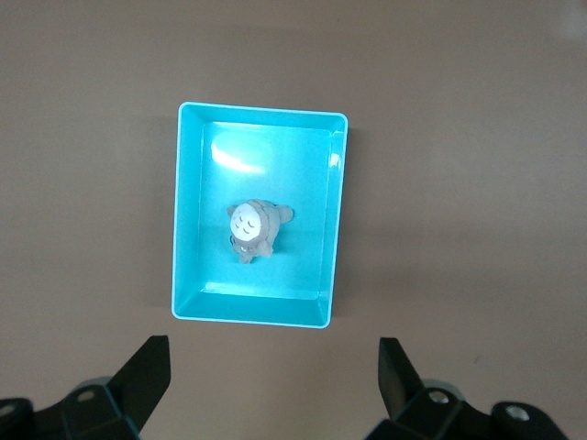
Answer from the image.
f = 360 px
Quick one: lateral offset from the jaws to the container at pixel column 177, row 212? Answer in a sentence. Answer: The side-to-side move that centers the gripper on the container at pixel column 177, row 212 is 16.6 cm left.
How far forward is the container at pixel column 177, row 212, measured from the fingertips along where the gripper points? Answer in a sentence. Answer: The forward offset of the container at pixel column 177, row 212 from the gripper's fingertips along the approach axis is 36.6 cm.
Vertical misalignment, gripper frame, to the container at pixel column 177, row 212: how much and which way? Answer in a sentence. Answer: The TCP, moving up or down in the tool frame to center on the container at pixel column 177, row 212, needs to go 4.8 cm up.
